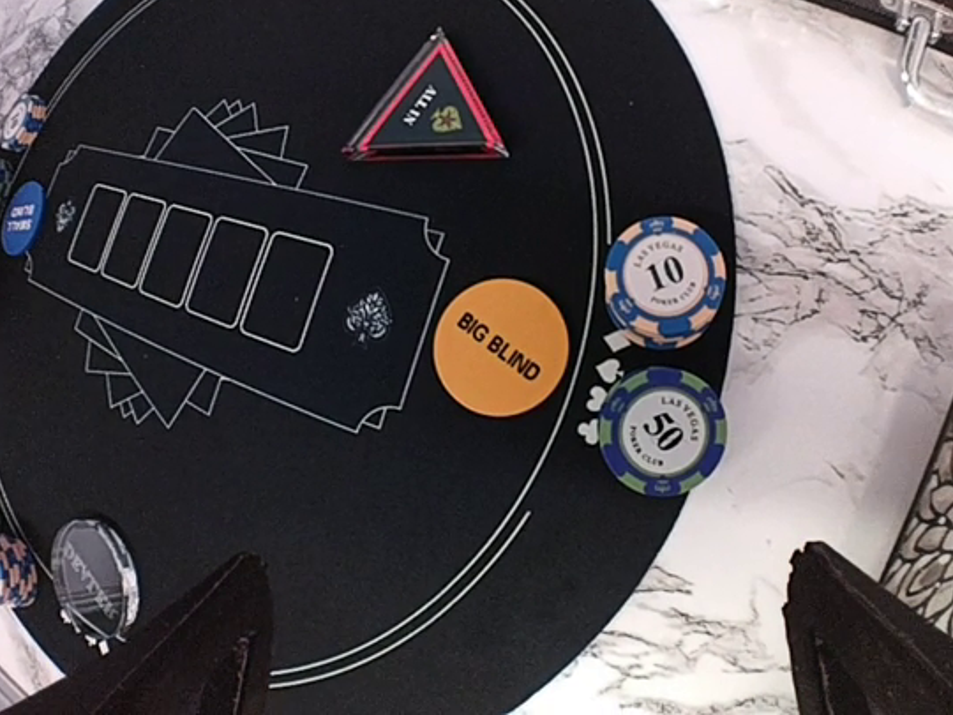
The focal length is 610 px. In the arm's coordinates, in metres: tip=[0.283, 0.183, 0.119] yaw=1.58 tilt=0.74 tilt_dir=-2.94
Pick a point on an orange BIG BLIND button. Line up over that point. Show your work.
Orange BIG BLIND button: at (502, 331)
Spot straight below the gripper: (585, 521)
Offset right in the image ≈ -0.026 m
Offset up in the image ≈ 0.067 m
Image right, in the arm's axes = (cos(yaw), sin(yaw)) = (cos(1.58), sin(1.58)) = (-0.009, 1.000)
Image up, in the arm's axes = (-sin(yaw), cos(yaw)) = (-1.000, -0.009)
Move = offset right × image right + offset up × image up = -0.026 × (-0.009, 1.000) + 0.067 × (-1.000, -0.009) = (-0.067, -0.027) m
Goal = tip + move = (0.283, 0.183) + (-0.067, -0.027) = (0.216, 0.156) m
Length of the move = √((-0.067)² + (-0.027)²) = 0.072 m
Lined up to begin with (within 0.02 m)? 0.072 ≥ 0.02, so no
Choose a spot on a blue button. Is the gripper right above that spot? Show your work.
Blue button: at (23, 212)
Spot straight below the gripper: (585, 521)
Offset right in the image ≈ -0.335 m
Offset up in the image ≈ 0.151 m
Image right, in the arm's axes = (cos(yaw), sin(yaw)) = (cos(1.58), sin(1.58)) = (-0.009, 1.000)
Image up, in the arm's axes = (-sin(yaw), cos(yaw)) = (-1.000, -0.009)
Move = offset right × image right + offset up × image up = -0.335 × (-0.009, 1.000) + 0.151 × (-1.000, -0.009) = (-0.148, -0.336) m
Goal = tip + move = (0.283, 0.183) + (-0.148, -0.336) = (0.135, -0.153) m
Length of the move = √((-0.148)² + (-0.336)²) = 0.367 m
Lined up (within 0.02 m)? 0.367 ≥ 0.02, so no
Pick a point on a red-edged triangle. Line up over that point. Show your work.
Red-edged triangle: at (431, 115)
Spot straight below the gripper: (585, 521)
Offset right in the image ≈ -0.056 m
Offset up in the image ≈ 0.158 m
Image right, in the arm's axes = (cos(yaw), sin(yaw)) = (cos(1.58), sin(1.58)) = (-0.009, 1.000)
Image up, in the arm's axes = (-sin(yaw), cos(yaw)) = (-1.000, -0.009)
Move = offset right × image right + offset up × image up = -0.056 × (-0.009, 1.000) + 0.158 × (-1.000, -0.009) = (-0.157, -0.057) m
Goal = tip + move = (0.283, 0.183) + (-0.157, -0.057) = (0.126, 0.126) m
Length of the move = √((-0.157)² + (-0.057)²) = 0.167 m
Lined up to begin with (within 0.02 m)? 0.167 ≥ 0.02, so no
